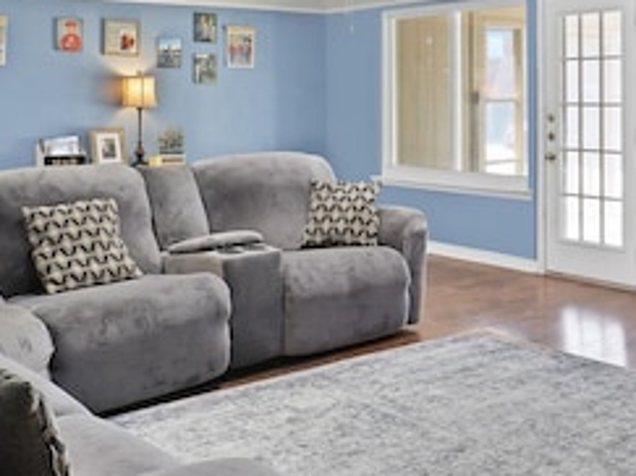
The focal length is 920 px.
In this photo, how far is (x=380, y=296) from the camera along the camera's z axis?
471cm

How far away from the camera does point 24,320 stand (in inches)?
141

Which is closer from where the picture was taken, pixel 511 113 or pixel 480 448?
pixel 480 448

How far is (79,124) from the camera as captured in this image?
23.7 feet

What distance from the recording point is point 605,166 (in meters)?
6.03

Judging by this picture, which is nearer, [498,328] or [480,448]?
[480,448]

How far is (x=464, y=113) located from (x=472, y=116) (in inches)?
3.3

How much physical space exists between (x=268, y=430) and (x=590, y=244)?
338 centimetres

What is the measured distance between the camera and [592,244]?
6.16 m

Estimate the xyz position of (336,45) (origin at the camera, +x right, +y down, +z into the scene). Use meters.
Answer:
(0.18, -1.75, 8.23)

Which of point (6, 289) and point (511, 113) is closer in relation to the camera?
point (6, 289)

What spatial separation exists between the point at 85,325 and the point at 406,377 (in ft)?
4.48

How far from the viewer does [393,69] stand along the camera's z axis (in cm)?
767

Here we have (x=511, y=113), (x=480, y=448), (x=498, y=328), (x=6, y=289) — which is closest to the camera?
(x=480, y=448)

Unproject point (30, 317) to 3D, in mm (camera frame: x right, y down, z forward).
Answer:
(-1055, 282, 3616)

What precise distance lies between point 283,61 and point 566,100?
2.87 meters

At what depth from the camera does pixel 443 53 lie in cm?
719

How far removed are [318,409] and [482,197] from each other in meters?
3.56

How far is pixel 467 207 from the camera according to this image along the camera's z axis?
7123 mm

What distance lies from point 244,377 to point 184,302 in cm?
53

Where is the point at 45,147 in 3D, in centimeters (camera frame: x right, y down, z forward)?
(-198, -69, 702)

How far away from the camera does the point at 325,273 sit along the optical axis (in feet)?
14.9

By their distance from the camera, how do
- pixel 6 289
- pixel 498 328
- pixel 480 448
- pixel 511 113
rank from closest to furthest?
pixel 480 448 < pixel 6 289 < pixel 498 328 < pixel 511 113
